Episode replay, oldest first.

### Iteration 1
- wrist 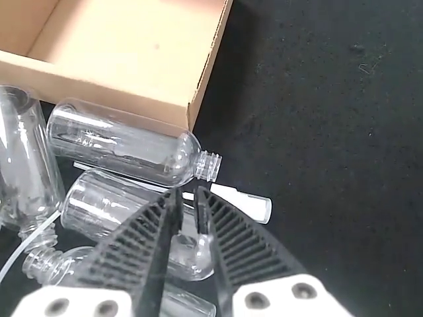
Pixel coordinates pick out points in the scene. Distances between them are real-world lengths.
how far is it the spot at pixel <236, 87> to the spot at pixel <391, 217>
Best guess: 149 mm.

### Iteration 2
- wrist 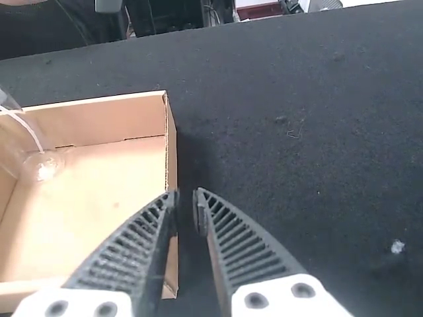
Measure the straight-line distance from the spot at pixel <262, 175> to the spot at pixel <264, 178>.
The distance is about 3 mm.
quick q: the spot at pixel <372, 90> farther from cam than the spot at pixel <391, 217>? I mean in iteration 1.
Yep
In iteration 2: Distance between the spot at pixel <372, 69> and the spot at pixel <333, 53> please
It comes to 45 mm.
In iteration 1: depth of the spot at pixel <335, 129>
About 235 mm from the camera.
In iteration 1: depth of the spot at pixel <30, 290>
Estimated at 191 mm.
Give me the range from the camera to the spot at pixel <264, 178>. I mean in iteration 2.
It's about 248 mm away.
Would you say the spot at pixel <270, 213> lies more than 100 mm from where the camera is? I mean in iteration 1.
Yep
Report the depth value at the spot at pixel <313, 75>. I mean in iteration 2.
Close to 313 mm.
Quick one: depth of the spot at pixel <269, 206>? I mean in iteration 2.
About 233 mm from the camera.
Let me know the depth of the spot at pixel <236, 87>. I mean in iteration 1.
Around 246 mm.
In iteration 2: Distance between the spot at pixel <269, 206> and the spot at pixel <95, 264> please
About 163 mm, straight-line.
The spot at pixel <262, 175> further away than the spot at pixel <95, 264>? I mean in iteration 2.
Yep
